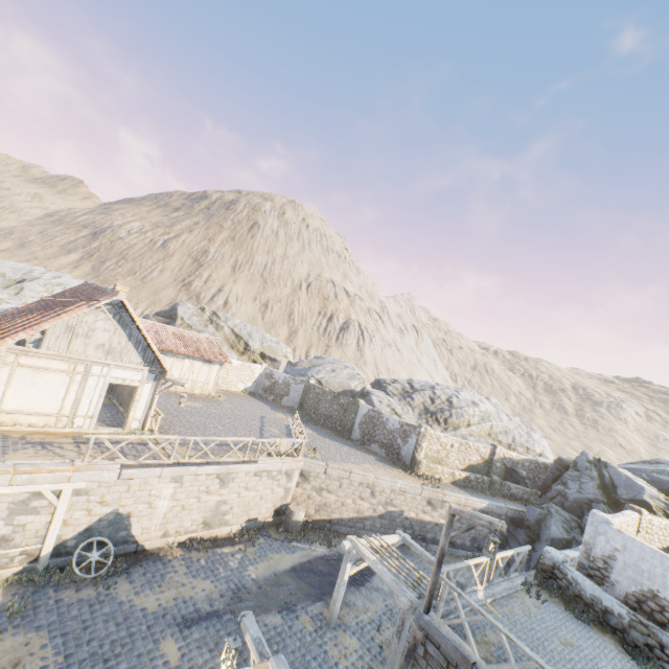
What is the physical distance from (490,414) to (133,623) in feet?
104

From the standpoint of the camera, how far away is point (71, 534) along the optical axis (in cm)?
1126

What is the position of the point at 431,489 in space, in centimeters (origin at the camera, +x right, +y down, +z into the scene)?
(576, 924, 1992)

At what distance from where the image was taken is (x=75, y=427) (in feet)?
45.4

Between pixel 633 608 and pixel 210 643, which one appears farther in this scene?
pixel 633 608

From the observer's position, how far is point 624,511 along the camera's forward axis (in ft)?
50.9

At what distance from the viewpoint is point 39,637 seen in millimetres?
8852

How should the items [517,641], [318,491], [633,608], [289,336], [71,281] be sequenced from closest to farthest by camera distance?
1. [517,641]
2. [633,608]
3. [318,491]
4. [71,281]
5. [289,336]

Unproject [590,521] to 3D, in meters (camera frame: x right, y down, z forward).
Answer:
(9.66, 7.05, 12.64)

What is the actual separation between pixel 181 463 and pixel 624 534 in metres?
16.8

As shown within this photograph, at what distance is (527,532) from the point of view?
20000 mm

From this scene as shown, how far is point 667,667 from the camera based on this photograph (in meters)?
9.77

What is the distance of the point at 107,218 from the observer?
74875mm

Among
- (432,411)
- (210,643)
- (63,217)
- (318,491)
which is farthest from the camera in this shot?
(63,217)

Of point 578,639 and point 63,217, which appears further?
point 63,217

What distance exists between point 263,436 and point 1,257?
64.3 m

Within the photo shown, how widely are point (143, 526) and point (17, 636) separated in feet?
14.1

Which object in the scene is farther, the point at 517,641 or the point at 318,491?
the point at 318,491

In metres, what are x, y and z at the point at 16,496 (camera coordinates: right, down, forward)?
(-9.59, 4.87, 10.08)

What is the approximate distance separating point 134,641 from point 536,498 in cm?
2530

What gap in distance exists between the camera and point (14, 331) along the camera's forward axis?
12.3 metres

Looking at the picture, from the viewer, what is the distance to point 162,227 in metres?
74.6

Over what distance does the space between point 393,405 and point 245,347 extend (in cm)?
1714
